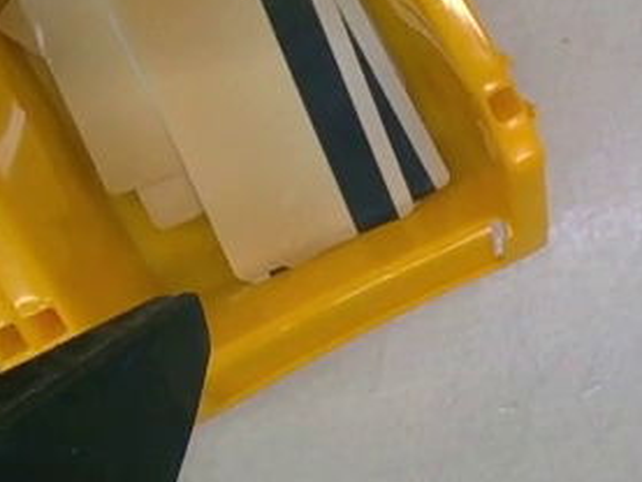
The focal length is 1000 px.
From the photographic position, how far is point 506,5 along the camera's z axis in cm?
29.8

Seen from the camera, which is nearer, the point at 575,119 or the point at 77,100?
the point at 77,100

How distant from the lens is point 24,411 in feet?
0.349

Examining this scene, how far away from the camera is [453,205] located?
0.932 feet

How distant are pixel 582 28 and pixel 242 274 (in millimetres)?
127

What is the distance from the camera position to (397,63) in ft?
0.919

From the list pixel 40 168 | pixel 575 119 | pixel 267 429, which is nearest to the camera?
pixel 40 168

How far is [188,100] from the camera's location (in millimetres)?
280

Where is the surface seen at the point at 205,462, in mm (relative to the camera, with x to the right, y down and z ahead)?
(-34, 69, 339)

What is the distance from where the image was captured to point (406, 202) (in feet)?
0.953

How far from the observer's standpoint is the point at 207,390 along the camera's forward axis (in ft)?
0.928

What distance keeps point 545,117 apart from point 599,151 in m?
0.022

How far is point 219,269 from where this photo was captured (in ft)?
0.990

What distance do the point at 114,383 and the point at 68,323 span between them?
0.375 ft

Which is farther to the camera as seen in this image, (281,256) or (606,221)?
(606,221)

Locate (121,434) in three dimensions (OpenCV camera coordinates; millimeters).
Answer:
(-23, 23, 128)

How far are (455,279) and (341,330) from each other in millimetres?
35

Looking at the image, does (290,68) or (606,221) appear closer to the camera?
(290,68)

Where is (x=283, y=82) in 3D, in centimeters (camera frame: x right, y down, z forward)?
(-0.9, -4.4, 27.9)

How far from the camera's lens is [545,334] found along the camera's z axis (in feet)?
1.088

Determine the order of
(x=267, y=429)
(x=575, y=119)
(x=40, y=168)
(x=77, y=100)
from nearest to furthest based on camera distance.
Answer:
(x=40, y=168) → (x=77, y=100) → (x=575, y=119) → (x=267, y=429)

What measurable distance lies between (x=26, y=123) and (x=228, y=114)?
0.049m

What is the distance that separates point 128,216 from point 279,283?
1.85 inches
